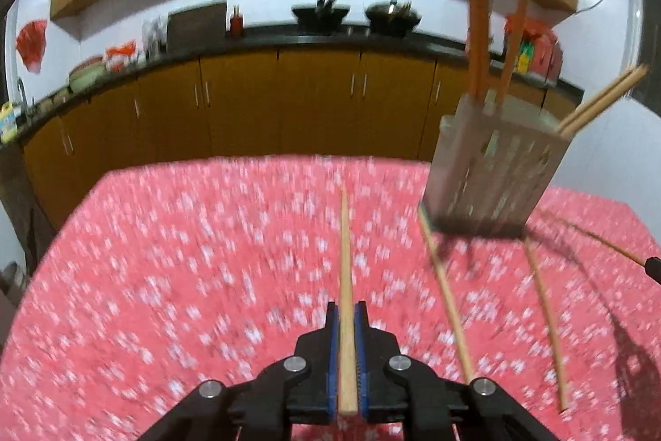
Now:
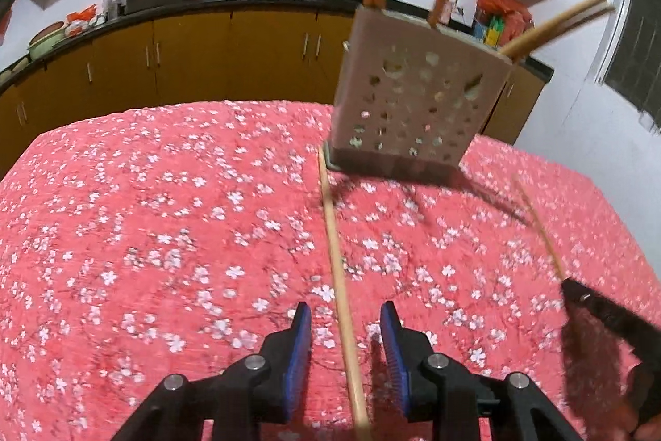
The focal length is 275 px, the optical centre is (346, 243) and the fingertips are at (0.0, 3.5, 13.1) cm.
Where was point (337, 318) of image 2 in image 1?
[458, 357]
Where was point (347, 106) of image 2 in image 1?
[449, 183]
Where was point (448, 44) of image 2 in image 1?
[527, 129]
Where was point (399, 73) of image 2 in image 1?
[491, 155]
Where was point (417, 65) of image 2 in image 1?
[505, 148]
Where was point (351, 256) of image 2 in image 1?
[461, 309]
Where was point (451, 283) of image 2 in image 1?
[530, 322]
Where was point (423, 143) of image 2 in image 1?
[503, 207]
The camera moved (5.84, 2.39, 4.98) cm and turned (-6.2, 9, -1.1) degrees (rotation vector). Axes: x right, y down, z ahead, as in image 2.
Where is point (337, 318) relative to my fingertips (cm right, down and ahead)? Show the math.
Same point in image 1: (458, 357)
Lens distortion: too large to triangulate
Depth by eye: about 15.1 cm
Right of the camera: about -0.5 cm
Down from the camera: about 4.3 cm
From the fingertips = (right, down, depth) - fingertips = (-0.5, 4.3, 15.1) - (0.0, 3.5, 13.1) = (-0.5, 0.8, 2.0) cm
Between the fingers? no
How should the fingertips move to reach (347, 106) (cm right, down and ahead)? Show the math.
Same point in image 1: (449, 183)
Lens distortion: too large to triangulate
Depth by eye: about 19.2 cm
Right of the camera: about 0.1 cm
Down from the camera: about -10.4 cm
From the fingertips = (right, down, depth) - fingertips = (0.1, -10.4, 19.2) - (0.0, 3.5, 13.1) = (0.1, -13.9, 6.1) cm
Between the fingers? no
